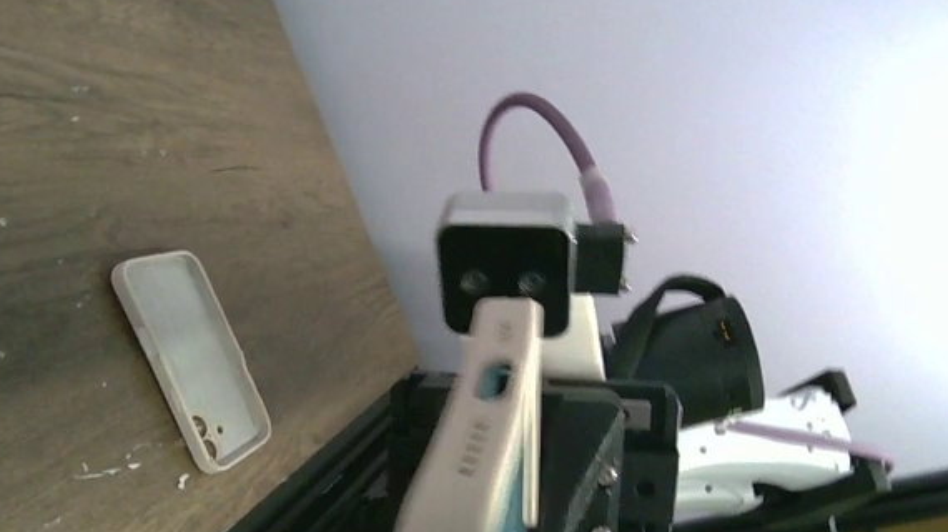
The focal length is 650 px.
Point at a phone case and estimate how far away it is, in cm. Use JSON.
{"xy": [167, 295], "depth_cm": 44.4}
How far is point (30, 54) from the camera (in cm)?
40.7
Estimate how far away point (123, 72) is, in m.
0.478
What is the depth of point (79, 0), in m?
0.458
